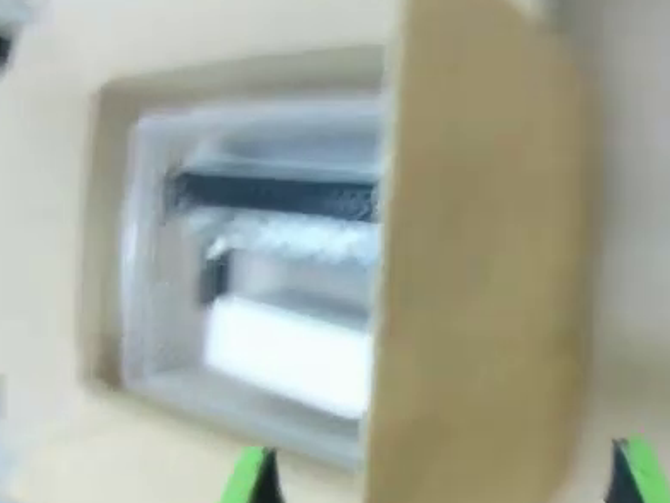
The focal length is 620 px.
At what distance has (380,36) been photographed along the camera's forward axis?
303mm

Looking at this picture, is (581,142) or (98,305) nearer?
(581,142)

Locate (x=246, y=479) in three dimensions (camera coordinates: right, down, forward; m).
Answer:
(-0.019, 0.047, 0.121)

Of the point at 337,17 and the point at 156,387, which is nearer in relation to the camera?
the point at 337,17

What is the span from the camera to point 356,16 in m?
0.300

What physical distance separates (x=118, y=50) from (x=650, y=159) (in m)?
0.368

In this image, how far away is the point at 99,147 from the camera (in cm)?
46.2

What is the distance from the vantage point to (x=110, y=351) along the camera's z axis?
482mm

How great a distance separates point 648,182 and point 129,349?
0.409 metres

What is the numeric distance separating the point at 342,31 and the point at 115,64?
0.211 metres

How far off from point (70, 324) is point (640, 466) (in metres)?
0.454

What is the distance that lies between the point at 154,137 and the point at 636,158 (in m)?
0.365

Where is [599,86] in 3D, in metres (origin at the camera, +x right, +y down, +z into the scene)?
(0.161, -0.104, 0.349)

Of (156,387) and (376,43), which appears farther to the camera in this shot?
(156,387)

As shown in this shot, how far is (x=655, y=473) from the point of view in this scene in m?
0.109

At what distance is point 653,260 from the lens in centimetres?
33.0

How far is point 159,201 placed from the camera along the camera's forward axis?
1.617 ft

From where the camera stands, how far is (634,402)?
33.5 cm

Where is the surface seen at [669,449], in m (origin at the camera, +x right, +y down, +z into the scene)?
(0.199, 0.120, 0.320)

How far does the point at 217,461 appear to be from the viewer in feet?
1.265

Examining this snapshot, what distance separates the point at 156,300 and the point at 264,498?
0.391 metres
